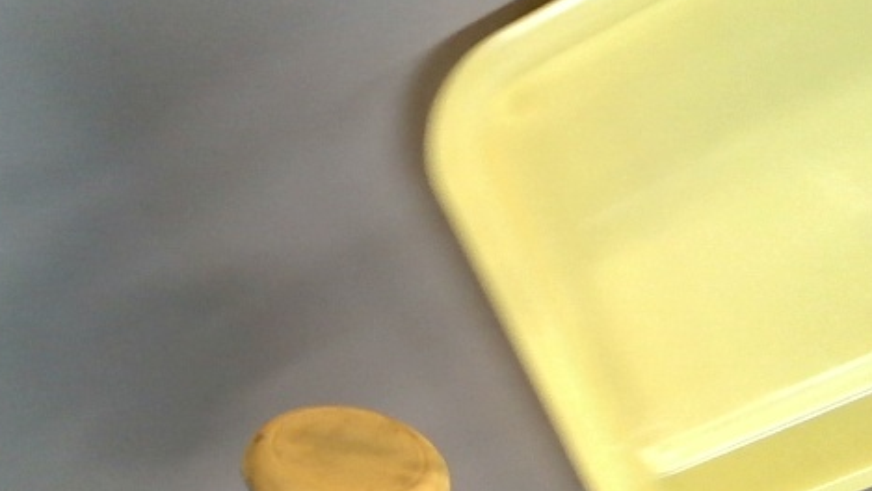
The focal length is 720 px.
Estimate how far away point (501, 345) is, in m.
0.30
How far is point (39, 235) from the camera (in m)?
0.25
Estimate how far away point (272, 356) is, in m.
0.29
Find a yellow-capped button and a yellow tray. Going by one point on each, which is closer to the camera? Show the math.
Yellow-capped button: at (344, 475), depth ≈ 12.9 cm
Yellow tray: at (694, 486), depth ≈ 33.9 cm
Comparison: 12.9 < 33.9
Closer: yellow-capped button
